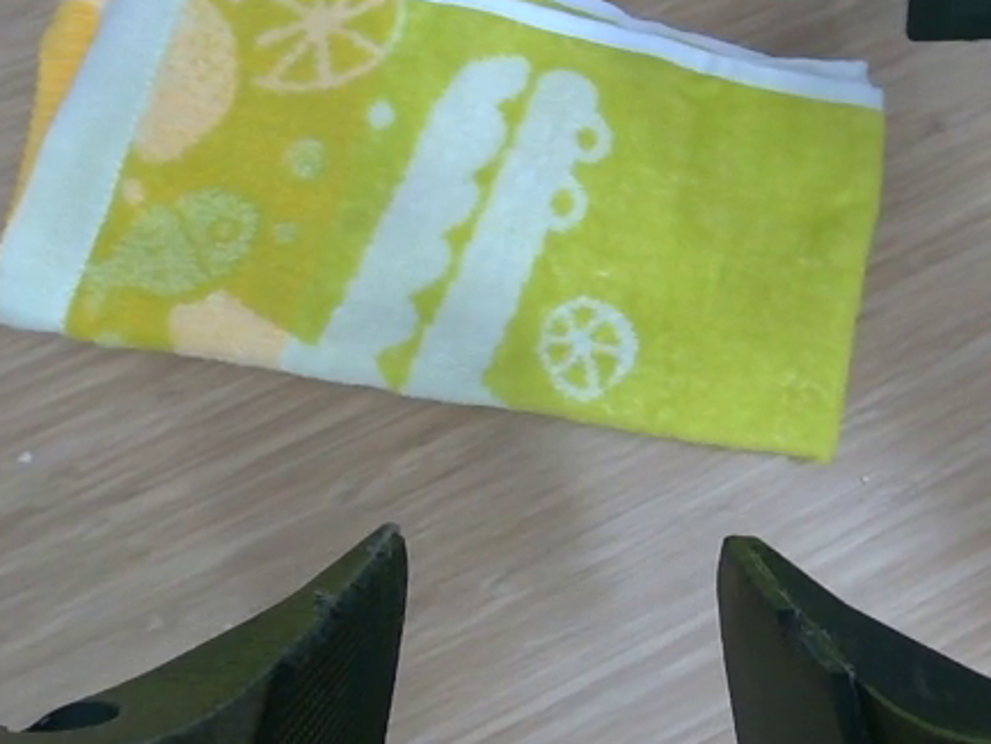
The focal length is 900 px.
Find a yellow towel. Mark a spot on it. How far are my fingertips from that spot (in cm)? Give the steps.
Where the fingertips would meet: at (570, 557), depth ≈ 14.9 cm
Yellow towel: at (337, 161), depth ≈ 26.4 cm
Forward = object depth - fingertip depth = 26.4 - 14.9 = 11.5 cm
Right of the fingertips ≈ -7.1 cm
Down from the fingertips ≈ -10.2 cm
Total distance = √(forward² + right² + down²) = √(11.5² + (-7.1)² + (-10.2)²) = 16.9 cm
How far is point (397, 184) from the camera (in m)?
0.267
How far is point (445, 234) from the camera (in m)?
0.266
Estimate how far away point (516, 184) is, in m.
0.270
